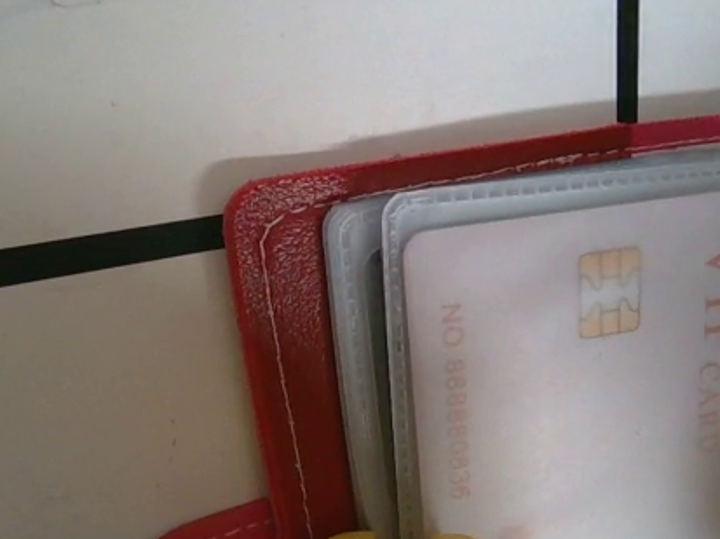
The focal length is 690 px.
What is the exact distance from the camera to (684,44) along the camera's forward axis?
10.1 centimetres

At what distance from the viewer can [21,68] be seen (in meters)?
0.071

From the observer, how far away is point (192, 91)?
0.254 ft

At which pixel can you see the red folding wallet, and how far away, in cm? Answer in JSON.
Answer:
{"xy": [285, 365], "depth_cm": 8.4}

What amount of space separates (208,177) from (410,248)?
0.024 metres

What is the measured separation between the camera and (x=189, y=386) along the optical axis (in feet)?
0.274

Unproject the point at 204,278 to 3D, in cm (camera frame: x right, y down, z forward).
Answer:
(-1.8, 0.1, 8.2)

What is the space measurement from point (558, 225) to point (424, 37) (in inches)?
1.11

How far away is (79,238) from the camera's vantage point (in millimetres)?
76

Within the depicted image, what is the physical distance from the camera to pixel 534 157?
3.60 inches

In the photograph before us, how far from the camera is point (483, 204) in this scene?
0.275ft

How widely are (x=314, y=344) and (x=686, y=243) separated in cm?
5.0

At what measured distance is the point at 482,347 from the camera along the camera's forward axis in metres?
0.084

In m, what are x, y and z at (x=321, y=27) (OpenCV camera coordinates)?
(-0.004, -0.028, 0.081)

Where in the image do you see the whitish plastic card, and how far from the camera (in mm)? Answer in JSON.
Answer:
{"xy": [590, 398], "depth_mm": 89}
